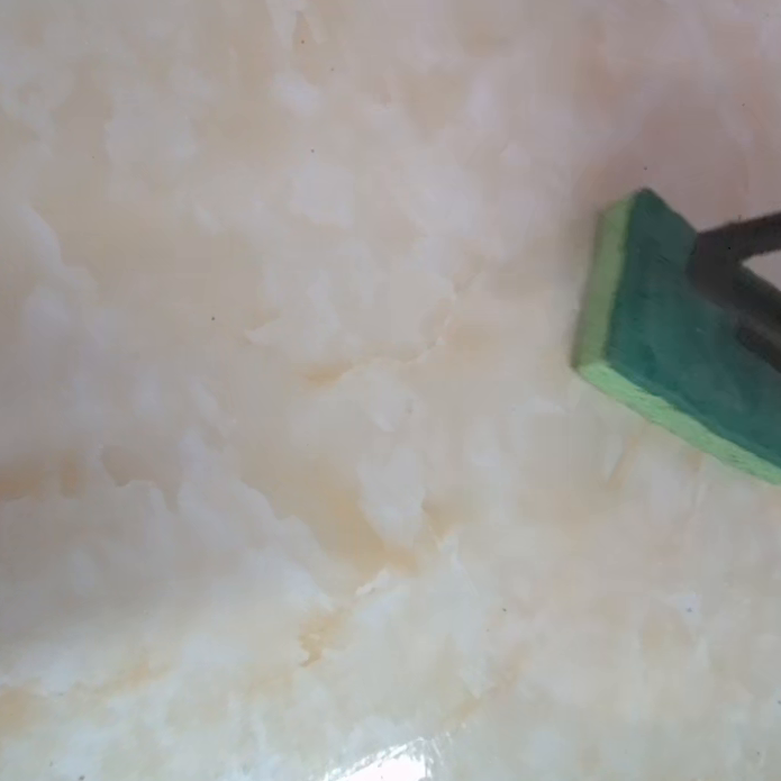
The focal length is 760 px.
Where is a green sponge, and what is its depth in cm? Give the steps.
Pixel: (659, 348)
Opposite edges: (597, 246), (764, 479)
Apparent span = √((764 − 597)² + (479 − 246)²) = 287 px
True span ≈ 11.7 cm
Distance = focal length × true span / apparent span = 760 × 11.7 / 287 = 31.0 cm
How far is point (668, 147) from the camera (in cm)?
32.7
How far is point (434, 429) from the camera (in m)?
0.250
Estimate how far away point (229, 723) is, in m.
0.206
